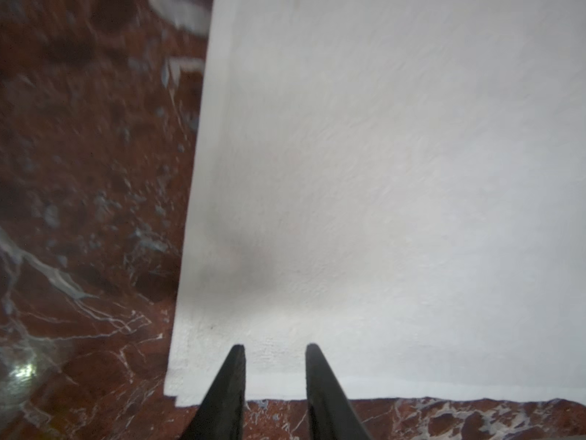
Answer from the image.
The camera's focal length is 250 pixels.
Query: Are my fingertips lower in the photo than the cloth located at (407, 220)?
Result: Yes.
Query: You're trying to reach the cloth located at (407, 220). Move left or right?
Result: Pretty sure it's right.
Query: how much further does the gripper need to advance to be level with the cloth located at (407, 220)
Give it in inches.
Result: I'd say 2.2 inches.
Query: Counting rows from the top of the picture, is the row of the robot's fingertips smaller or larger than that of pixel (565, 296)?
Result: The row number is larger for the robot's fingertips.
